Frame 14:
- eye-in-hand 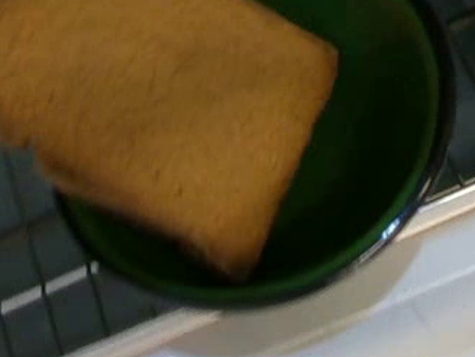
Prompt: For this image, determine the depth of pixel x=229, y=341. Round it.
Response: About 0.40 meters.

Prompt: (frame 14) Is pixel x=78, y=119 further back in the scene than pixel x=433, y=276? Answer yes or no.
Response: No.

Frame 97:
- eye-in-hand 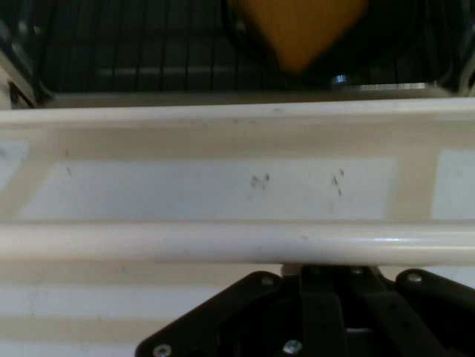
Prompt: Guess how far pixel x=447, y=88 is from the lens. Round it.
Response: About 0.40 meters.

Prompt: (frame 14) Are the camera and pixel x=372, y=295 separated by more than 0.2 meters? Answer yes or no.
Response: Yes.

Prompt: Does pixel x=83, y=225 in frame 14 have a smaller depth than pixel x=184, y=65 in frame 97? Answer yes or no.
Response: Yes.

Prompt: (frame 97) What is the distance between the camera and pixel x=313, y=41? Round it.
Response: About 0.38 meters.

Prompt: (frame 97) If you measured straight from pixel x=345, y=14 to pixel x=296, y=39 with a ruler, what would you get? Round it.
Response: About 0.05 meters.

